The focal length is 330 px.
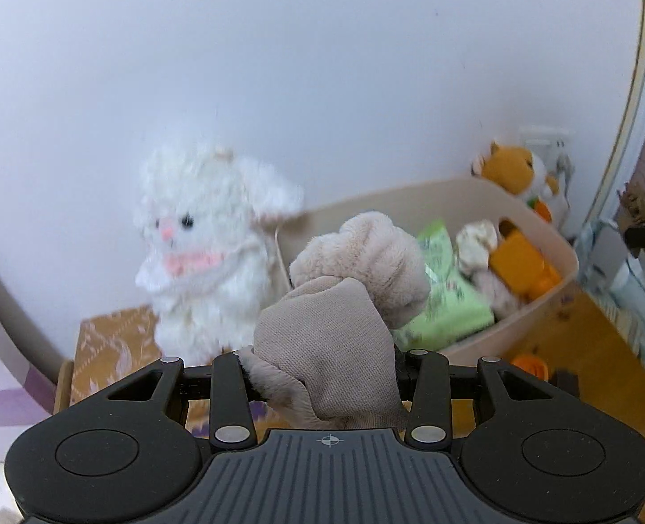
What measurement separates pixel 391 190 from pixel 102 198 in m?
0.342

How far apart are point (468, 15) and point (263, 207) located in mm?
321

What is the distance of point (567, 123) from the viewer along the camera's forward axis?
37.9 centimetres

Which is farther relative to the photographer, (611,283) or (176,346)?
(611,283)

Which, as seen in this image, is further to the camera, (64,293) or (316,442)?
(64,293)

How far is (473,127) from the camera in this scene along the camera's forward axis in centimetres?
36.8

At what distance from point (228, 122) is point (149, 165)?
9.5 centimetres

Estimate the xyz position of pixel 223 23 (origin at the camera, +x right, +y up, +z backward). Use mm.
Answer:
(-94, 223, -241)

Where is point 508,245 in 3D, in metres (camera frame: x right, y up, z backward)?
(0.211, 0.020, -0.337)

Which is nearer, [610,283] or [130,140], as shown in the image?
[130,140]

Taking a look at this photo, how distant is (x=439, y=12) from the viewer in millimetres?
270

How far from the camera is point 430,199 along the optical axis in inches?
15.61

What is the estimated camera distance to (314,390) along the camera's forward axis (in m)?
0.102

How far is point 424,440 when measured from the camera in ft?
0.192

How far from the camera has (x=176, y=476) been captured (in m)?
0.046

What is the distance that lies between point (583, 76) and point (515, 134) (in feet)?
0.579

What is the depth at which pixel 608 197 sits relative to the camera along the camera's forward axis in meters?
0.375

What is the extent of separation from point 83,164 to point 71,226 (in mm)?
84

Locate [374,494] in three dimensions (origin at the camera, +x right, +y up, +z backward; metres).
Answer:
(0.008, -0.039, -0.045)

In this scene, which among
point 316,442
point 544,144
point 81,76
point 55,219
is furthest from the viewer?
point 544,144

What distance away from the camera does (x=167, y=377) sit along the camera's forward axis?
0.082 m

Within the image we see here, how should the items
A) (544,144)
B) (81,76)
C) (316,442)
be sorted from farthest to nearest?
(544,144) > (81,76) > (316,442)

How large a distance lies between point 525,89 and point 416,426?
0.471 m
